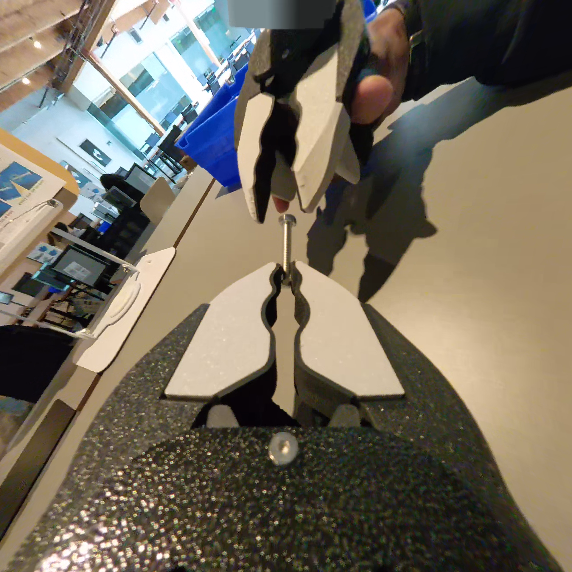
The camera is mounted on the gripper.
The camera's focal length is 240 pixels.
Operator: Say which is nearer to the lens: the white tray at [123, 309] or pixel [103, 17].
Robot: the white tray at [123, 309]
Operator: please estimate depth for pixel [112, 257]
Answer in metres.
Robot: about 0.447 metres
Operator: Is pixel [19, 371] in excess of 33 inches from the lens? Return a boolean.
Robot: true
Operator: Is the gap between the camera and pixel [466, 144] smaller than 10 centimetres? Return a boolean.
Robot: false
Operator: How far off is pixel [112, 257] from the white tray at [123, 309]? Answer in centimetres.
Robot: about 11.5 centimetres
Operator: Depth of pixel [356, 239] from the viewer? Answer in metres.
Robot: about 0.209 metres
